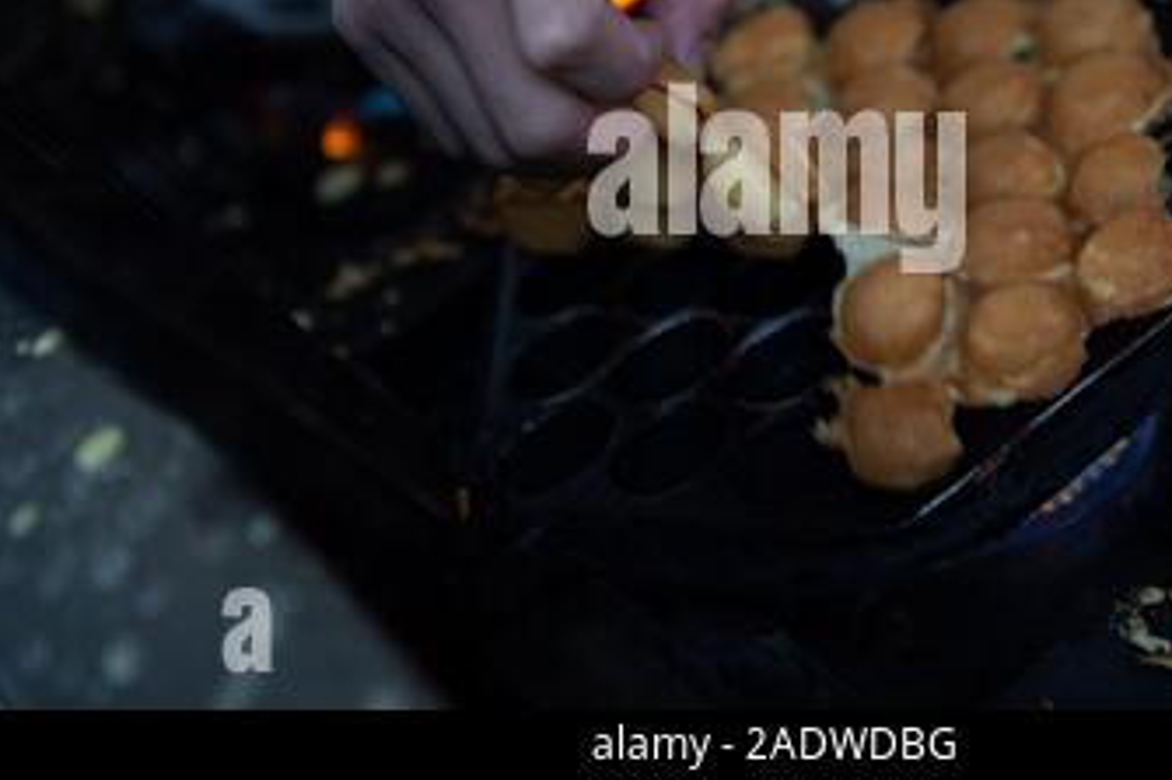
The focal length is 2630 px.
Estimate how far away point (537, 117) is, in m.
0.575
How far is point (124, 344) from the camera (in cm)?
53.6
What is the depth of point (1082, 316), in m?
0.648
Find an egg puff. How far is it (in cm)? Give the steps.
Position in the image: (893, 435)
Opposite edges: (816, 424), (960, 445)
Span in the image = sqrt((960 - 816)**2 + (445 - 424)**2) = 146 px
Real span ~ 3.4 cm
Distance from the camera = focal length * real span / span in the image = 2630 * 3.4 / 146 = 61.2 cm
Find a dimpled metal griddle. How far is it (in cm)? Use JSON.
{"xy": [750, 386], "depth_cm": 66.4}
